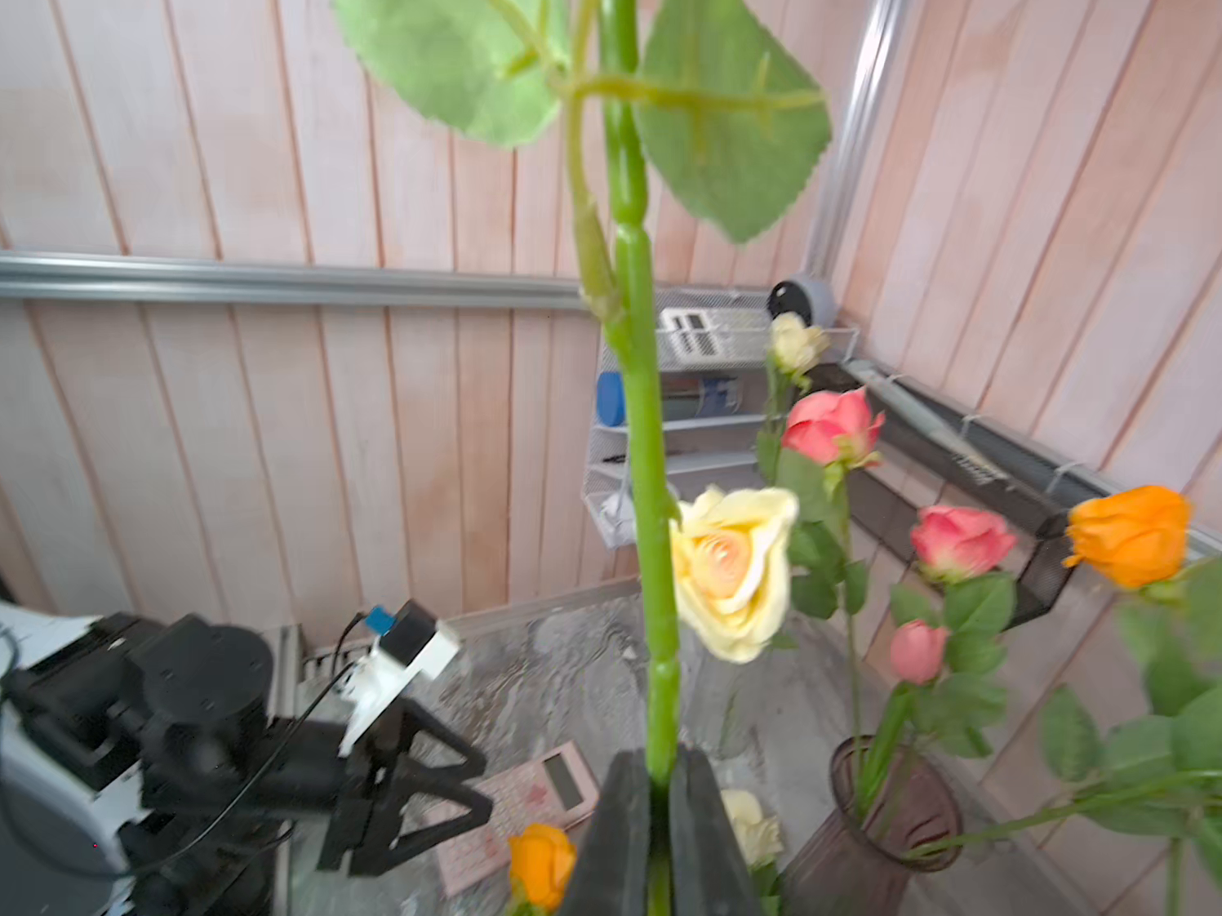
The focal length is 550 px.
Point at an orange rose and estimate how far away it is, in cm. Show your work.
Location: (1127, 528)
Endpoints: (1120, 585), (1133, 489)
Apparent span = √((1133 − 1120)² + (585 − 489)²) = 97 px
Actual span ≈ 6.0 cm
Depth = focal length × actual span ÷ apparent span = 550 × 6.0 ÷ 97 = 34.0 cm
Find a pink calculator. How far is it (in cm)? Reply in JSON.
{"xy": [544, 790], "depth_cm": 57.7}
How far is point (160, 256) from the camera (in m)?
0.475
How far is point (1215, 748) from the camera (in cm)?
28.5
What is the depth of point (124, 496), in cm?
54.7
